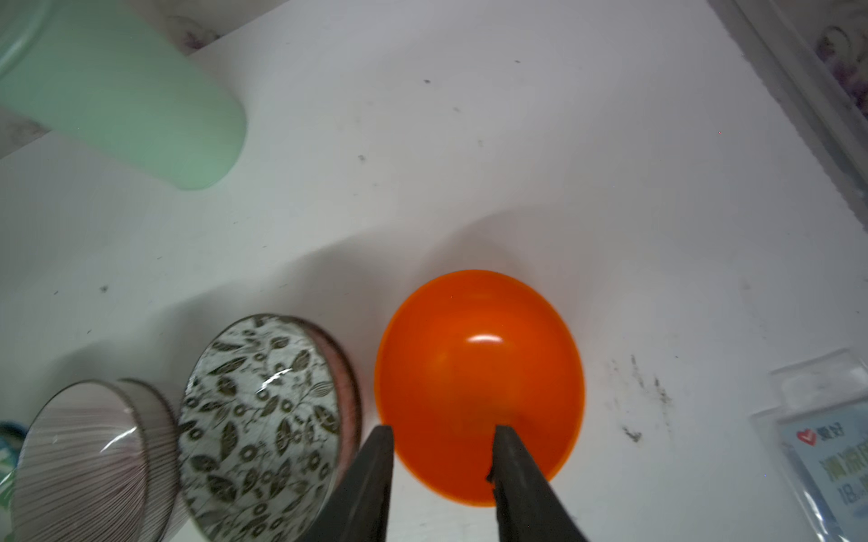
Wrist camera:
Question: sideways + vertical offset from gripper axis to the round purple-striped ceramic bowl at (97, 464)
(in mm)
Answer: Left: 243mm / down: 125mm

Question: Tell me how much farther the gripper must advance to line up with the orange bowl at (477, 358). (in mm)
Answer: 90mm

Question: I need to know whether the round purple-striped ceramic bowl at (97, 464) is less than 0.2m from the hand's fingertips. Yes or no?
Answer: No

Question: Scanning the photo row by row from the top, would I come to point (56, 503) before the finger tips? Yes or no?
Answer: No

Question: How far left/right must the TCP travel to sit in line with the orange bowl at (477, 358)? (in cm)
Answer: Right: 2.5cm

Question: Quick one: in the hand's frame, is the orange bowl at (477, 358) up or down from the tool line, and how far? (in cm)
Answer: Down: 4.8cm

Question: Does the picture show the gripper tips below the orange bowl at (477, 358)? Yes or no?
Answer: Yes

